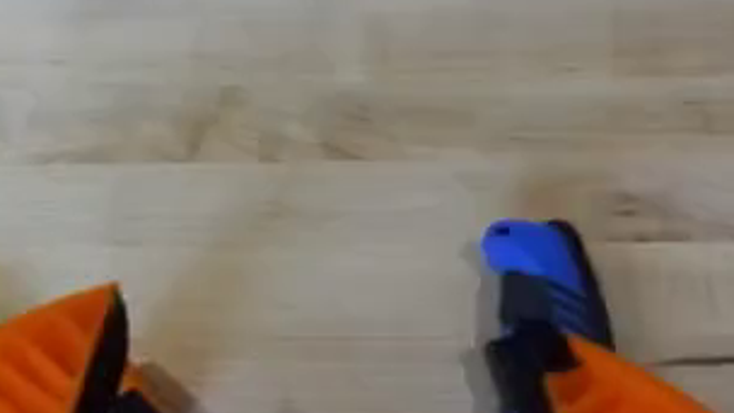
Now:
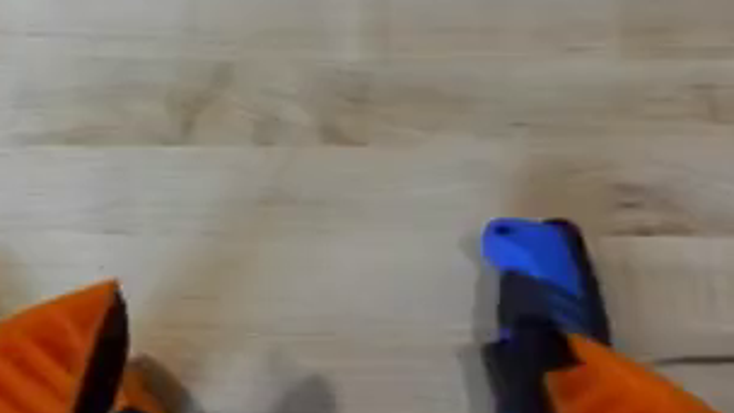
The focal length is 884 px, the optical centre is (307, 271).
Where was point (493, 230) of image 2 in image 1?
[494, 232]
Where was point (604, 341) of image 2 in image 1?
[606, 343]
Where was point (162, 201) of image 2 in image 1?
[169, 214]
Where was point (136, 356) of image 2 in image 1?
[141, 361]
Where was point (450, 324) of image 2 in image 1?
[451, 328]
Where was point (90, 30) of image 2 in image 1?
[102, 57]
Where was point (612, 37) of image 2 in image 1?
[603, 57]
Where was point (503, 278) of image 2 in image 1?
[504, 279]
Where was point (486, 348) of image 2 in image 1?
[488, 349]
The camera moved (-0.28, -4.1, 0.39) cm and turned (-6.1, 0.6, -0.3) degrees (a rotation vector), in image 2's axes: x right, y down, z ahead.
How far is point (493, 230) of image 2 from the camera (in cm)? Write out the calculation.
Match in image 1: (494, 232)
Lens distortion: small
Corrected for the turn = (494, 232) rotated by (6.1, -0.6, 0.3) degrees = (487, 138)
Parallax in y = 138 - 230 = -92 px
Pixels from centre = 138 - 271 = -133 px
Depth = (focal length * move down - pixels from centre * move ahead) / parallax = (884 * (-4.1) - (-133) * 0.39) / (-92) = (-3624.4 - (-51.87)) / (-92) = -3572.53 / (-92) = 38.8 cm
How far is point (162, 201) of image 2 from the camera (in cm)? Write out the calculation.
Match in image 1: (169, 214)
Lens distortion: small
Corrected for the turn = (169, 214) rotated by (6.1, -0.6, 0.3) degrees = (158, 118)
Parallax in y = 118 - 201 = -83 px
Pixels from centre = 118 - 271 = -153 px
Depth = (focal length * move down - pixels from centre * move ahead) / parallax = (884 * (-4.1) - (-153) * 0.39) / (-83) = (-3624.4 - (-59.67)) / (-83) = -3564.73 / (-83) = 42.9 cm
